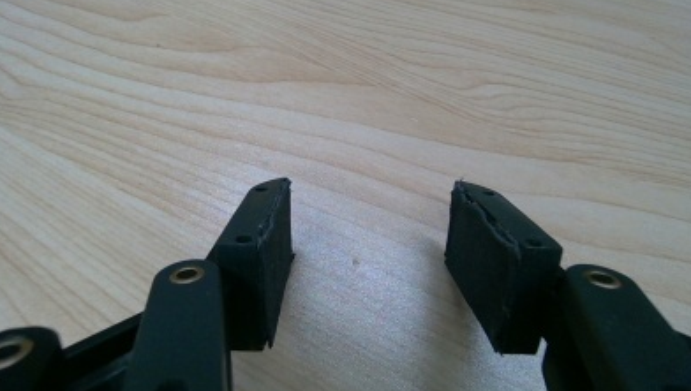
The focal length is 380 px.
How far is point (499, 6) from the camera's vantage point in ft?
0.614

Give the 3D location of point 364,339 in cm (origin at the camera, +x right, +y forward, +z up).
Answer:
(0.5, 9.6, -3.6)

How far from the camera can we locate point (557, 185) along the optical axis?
12.7cm

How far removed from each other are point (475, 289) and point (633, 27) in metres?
0.173

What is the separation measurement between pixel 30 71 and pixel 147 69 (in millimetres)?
46

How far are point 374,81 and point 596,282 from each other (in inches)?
4.35

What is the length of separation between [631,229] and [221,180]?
0.423 feet

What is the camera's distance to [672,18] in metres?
0.183

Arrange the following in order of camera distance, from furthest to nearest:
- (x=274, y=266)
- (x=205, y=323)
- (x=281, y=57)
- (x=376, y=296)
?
(x=281, y=57)
(x=376, y=296)
(x=274, y=266)
(x=205, y=323)

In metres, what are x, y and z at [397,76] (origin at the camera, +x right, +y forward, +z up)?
(0.021, 0.156, 0.048)

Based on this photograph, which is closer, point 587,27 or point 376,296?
point 376,296

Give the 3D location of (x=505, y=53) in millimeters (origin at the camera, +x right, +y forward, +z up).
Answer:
(69, 166, 61)

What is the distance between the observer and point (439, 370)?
93 millimetres

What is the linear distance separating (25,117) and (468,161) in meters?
0.158

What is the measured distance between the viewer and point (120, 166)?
124mm

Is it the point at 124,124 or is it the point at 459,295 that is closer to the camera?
the point at 459,295

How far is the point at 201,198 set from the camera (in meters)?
0.119

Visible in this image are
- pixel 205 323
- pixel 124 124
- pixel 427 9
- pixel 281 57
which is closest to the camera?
pixel 205 323

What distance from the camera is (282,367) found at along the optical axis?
0.092 meters

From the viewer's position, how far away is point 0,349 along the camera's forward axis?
0.172 feet

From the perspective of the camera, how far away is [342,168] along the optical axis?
0.128 metres

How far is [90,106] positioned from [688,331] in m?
0.201
